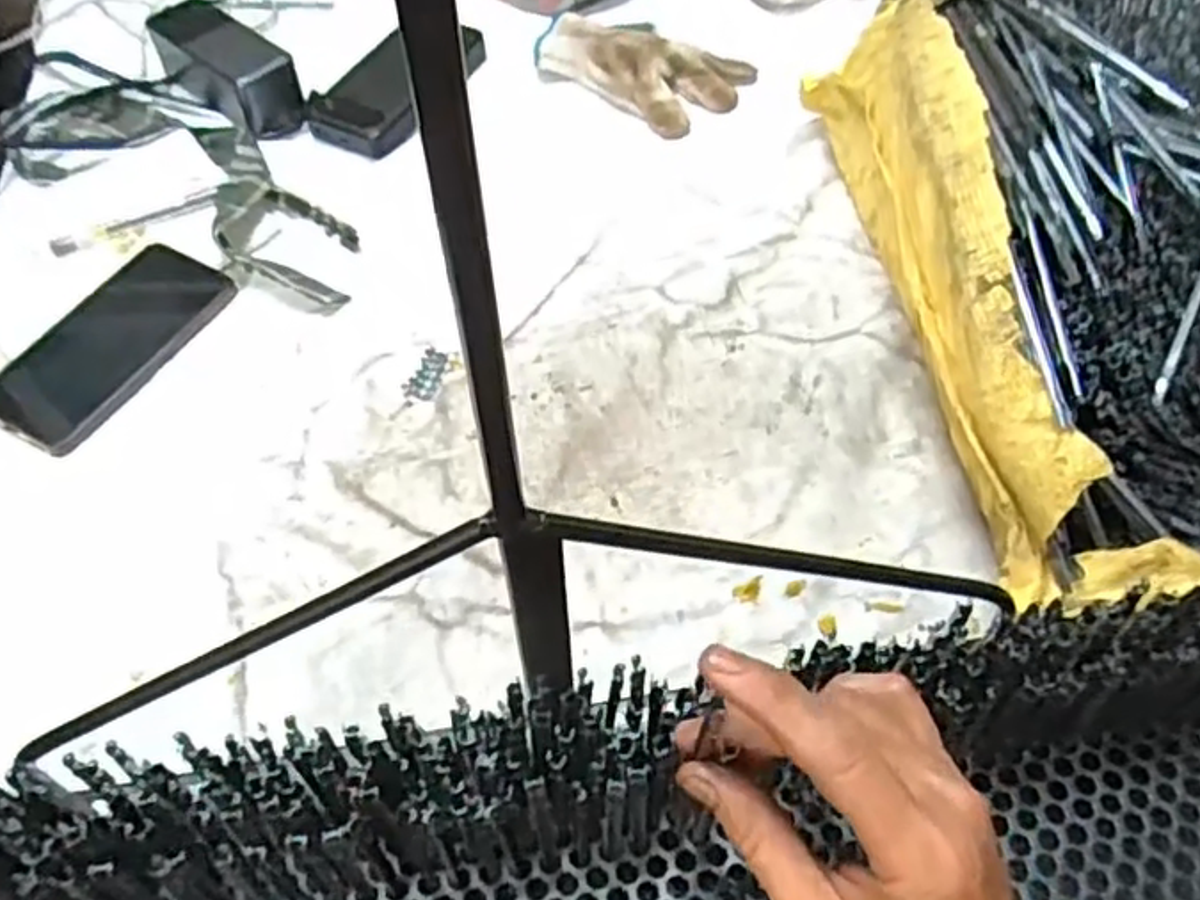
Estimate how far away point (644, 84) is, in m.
0.788
